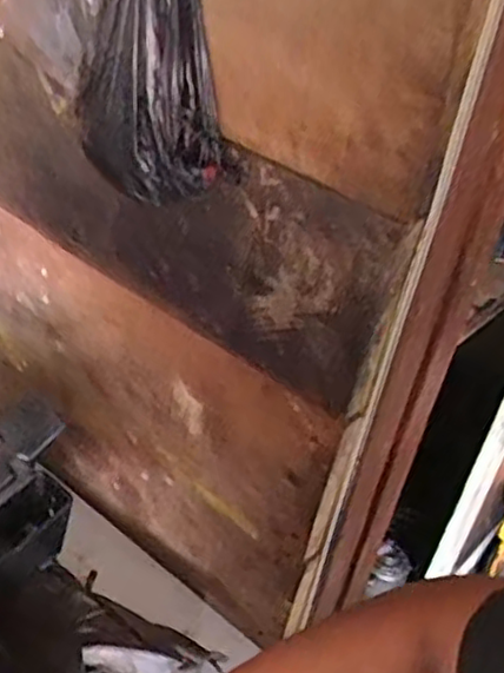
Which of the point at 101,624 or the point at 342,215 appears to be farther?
the point at 101,624

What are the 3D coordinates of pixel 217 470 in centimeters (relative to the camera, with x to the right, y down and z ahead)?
(-3.6, 13.8, 79.6)

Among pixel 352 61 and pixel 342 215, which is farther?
pixel 342 215

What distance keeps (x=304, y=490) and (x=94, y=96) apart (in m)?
0.384

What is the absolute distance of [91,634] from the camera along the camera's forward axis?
74.6 centimetres

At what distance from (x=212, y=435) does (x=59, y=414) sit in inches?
10.68

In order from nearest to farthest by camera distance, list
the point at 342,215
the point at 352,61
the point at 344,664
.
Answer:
the point at 344,664 → the point at 352,61 → the point at 342,215

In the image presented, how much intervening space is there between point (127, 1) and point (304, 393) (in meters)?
0.331

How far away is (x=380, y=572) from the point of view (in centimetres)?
145.8

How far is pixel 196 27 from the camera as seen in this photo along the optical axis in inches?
23.39

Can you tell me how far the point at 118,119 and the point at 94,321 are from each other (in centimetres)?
25.6

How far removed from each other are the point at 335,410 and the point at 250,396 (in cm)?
8.5

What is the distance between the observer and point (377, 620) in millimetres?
459

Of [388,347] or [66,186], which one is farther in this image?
[66,186]

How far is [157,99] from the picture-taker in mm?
612

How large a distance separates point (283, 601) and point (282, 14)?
54.7 centimetres

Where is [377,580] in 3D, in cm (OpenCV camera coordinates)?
(23.2, 45.4, 145.5)

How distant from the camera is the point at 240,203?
2.096 feet

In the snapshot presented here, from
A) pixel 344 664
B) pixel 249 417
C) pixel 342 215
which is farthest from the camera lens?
pixel 249 417

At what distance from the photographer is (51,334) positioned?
901 mm

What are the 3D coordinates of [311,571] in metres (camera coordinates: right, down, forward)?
(0.060, 0.236, 0.783)

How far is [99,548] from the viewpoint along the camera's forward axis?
947 millimetres

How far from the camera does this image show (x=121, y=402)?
86.2 cm
